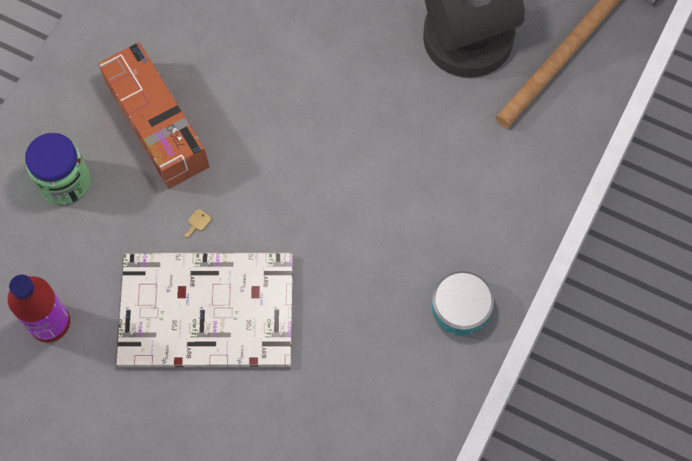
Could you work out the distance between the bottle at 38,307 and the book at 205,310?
0.24 metres
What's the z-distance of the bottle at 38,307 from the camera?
1.66 metres
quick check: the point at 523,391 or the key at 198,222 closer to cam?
the key at 198,222
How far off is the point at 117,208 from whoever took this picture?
1.84 metres
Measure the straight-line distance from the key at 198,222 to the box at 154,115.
0.17 metres
